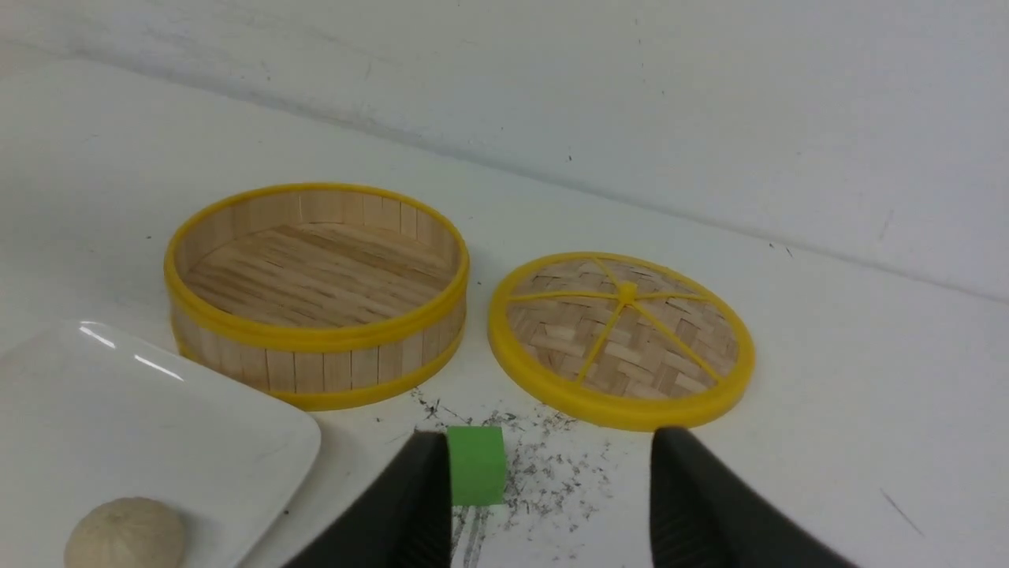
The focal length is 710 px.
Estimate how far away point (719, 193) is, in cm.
77.7
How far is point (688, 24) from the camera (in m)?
0.697
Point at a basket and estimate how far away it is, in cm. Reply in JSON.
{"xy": [317, 269], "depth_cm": 59.2}
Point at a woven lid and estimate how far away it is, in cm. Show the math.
Position in the image: (625, 345)
Opposite edges: (490, 309), (750, 374)
Apparent size = √((750 − 490)² + (374 − 309)²) = 268 px
Physical size ≈ 21.2 cm
Depth = focal length × physical size / apparent size = 710 × 21.2 / 268 = 56.2 cm
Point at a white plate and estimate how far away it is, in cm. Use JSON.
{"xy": [128, 424], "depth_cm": 46.0}
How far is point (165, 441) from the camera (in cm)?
45.3
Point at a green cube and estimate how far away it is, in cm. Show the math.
Position in the image: (478, 460)
Opposite edges: (475, 427), (481, 506)
Apparent size = √((481 − 475)² + (506 − 427)²) = 79 px
Physical size ≈ 4.8 cm
Depth = focal length × physical size / apparent size = 710 × 4.8 / 79 = 43.1 cm
